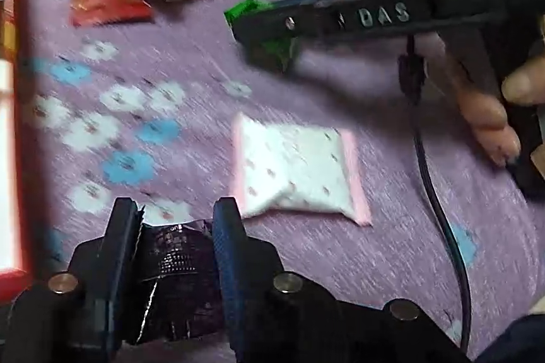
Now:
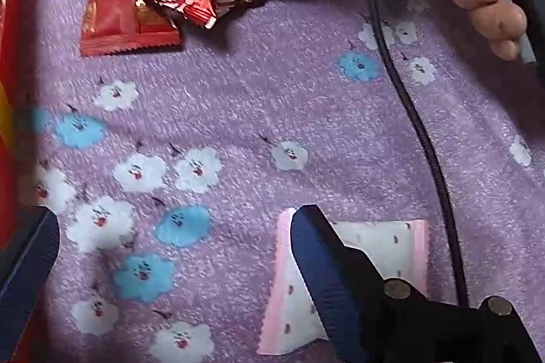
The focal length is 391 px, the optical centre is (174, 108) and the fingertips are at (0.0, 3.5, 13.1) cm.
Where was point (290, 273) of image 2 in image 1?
[247, 153]
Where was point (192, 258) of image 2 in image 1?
[167, 153]
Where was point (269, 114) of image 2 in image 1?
[219, 64]
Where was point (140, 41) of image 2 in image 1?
[119, 14]
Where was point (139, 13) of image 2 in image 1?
out of view
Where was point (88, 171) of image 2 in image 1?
[79, 98]
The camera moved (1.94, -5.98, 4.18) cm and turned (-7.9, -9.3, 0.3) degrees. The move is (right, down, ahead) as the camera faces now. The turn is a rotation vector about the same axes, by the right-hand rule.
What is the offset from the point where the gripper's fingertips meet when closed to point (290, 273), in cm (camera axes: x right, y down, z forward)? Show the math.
Same point in image 1: (247, 153)
Lens distortion: too large to triangulate
Depth by eye ~ 12.0 cm
Right of the camera ~ 3.9 cm
Down from the camera ~ 5.6 cm
Offset = (right, down, depth) - fingertips = (3.9, 5.6, 12.0) - (0.0, 3.5, 13.1) = (3.9, 2.1, -1.1) cm
Between the fingers? maybe
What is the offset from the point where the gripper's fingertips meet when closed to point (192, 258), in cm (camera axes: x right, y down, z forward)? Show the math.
Same point in image 1: (167, 153)
Lens distortion: small
Corrected for the turn = (167, 153) rotated by (7.9, 9.3, -0.3) degrees = (231, 99)
Shift in y = 99 - 258 = -159 px
Pixels from centre = 99 - 108 = -9 px
Depth = (focal length * move down - pixels from centre * move ahead) / shift = (391 * (-5.98) - (-9) * 4.18) / (-159) = (-2338.18 - (-37.62)) / (-159) = -2300.56 / (-159) = 14.5 cm
Right of the camera ~ 0.7 cm
Down from the camera ~ 5.9 cm
Offset = (right, down, depth) - fingertips = (0.7, 5.9, 14.5) - (0.0, 3.5, 13.1) = (0.7, 2.4, 1.4) cm
Between the fingers? no
